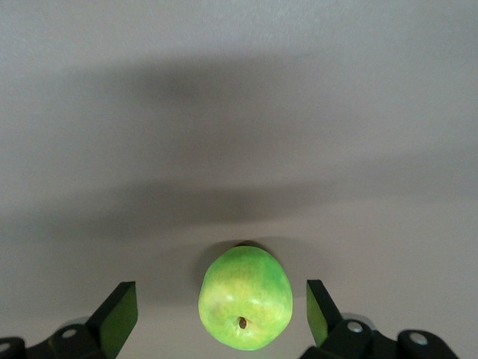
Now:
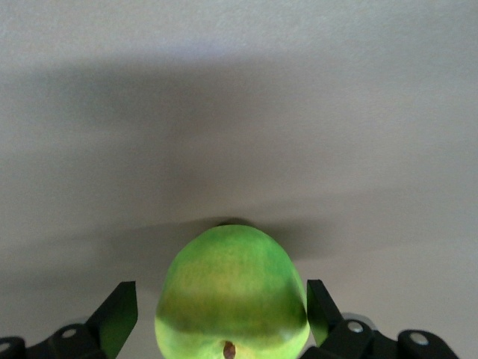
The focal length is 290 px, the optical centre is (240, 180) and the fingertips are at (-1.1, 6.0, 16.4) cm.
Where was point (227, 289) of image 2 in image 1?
[241, 287]
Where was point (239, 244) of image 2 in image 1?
[248, 260]
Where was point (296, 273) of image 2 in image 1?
[285, 278]
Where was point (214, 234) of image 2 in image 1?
[233, 253]
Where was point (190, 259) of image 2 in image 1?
[219, 269]
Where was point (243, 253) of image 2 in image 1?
[251, 266]
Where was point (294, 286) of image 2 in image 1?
[282, 286]
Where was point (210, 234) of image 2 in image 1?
[231, 253]
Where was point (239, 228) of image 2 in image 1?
[249, 249]
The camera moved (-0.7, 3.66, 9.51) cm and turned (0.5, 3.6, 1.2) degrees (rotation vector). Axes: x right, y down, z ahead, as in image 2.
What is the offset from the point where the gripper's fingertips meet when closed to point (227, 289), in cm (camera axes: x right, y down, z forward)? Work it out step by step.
In image 1: (241, 287)
Lens distortion: small
With the camera's turn undone = (241, 287) rotated by (-0.5, -3.6, -1.2) degrees = (225, 290)
Disparity in x = 225 - 227 = -2 px, too small to triangulate
Depth by eye ≈ 13.1 cm
Right of the camera = (x - centre x) · depth / focal length = (227 - 240) · 13.1 / 290 = -0.6 cm
Down from the camera = (y - centre y) · depth / focal length = (289 - 180) · 13.1 / 290 = 4.9 cm
From the fingertips = (right, down, depth) - fingertips = (-0.6, 4.9, 13.1) - (-1.1, 6.0, 16.4) = (0.5, -1.1, -3.3) cm
Would the fingertips close on that exact spot? maybe
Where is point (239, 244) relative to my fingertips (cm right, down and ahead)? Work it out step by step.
In image 1: (248, 260)
Lens distortion: small
With the camera's turn undone = (248, 260) rotated by (-0.5, -3.6, -1.2) degrees = (231, 263)
Disparity in y = 263 - 244 = 19 px
Pixels from centre = 263 - 180 = 83 px
Depth = (focal length · move down - pixels from centre · move ahead) / disparity = (290 · 3.66 - 83 · 9.51) / 19 = (1061.4 - 789.33) / 19 = 272.07 / 19 = 14.3 cm
Right of the camera = (x - centre x) · depth / focal length = (239 - 240) · 14.3 / 290 = 0.0 cm
Down from the camera = (y - centre y) · depth / focal length = (244 - 180) · 14.3 / 290 = 3.2 cm
From the fingertips = (right, down, depth) - fingertips = (0.0, 3.2, 14.3) - (-1.1, 6.0, 16.4) = (1.1, -2.8, -2.1) cm
Would the fingertips close on that exact spot? no
